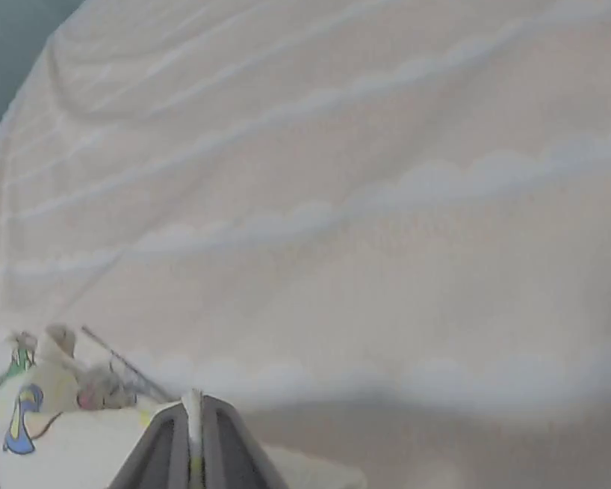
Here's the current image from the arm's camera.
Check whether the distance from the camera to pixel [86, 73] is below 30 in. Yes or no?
Yes
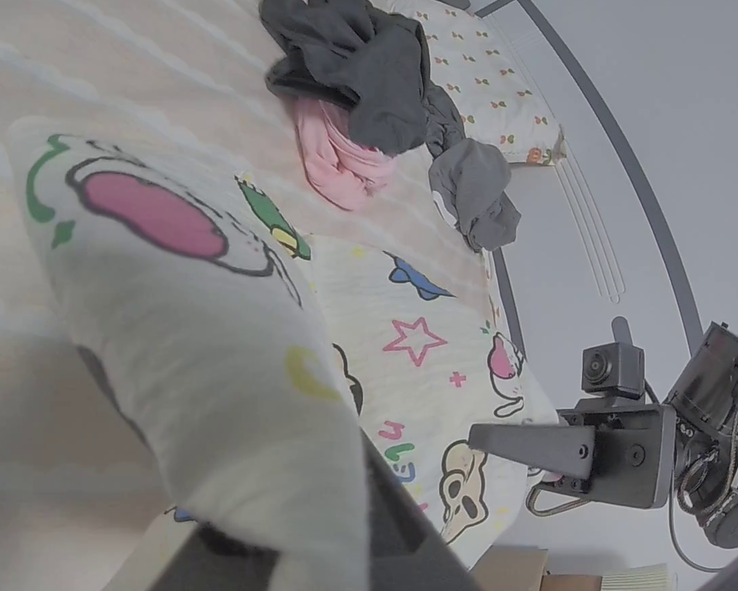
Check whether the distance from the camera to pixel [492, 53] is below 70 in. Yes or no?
Yes
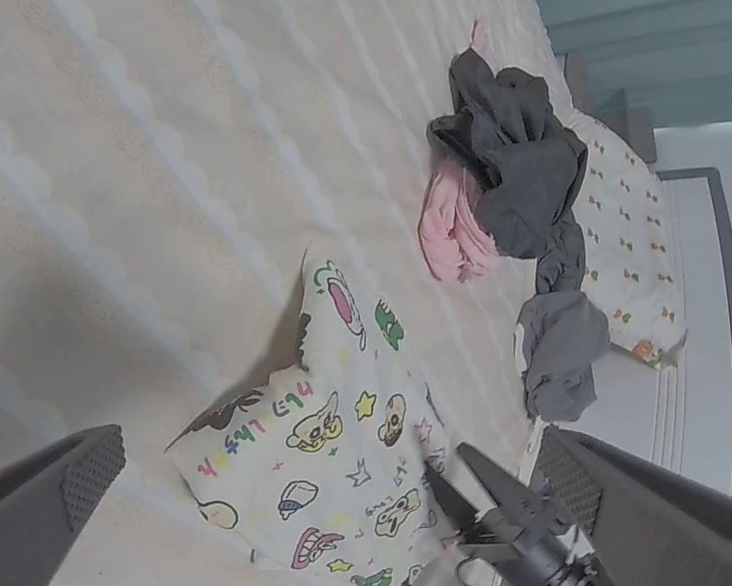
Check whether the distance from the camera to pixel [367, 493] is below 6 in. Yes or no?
No
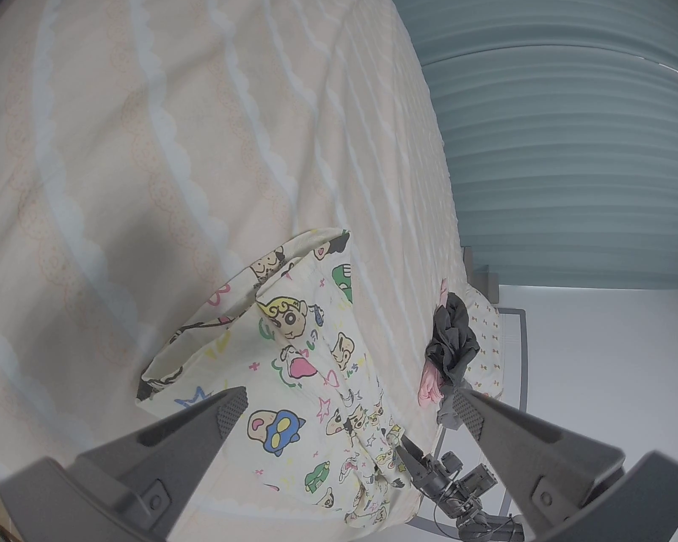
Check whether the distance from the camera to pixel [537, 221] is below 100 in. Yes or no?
Yes
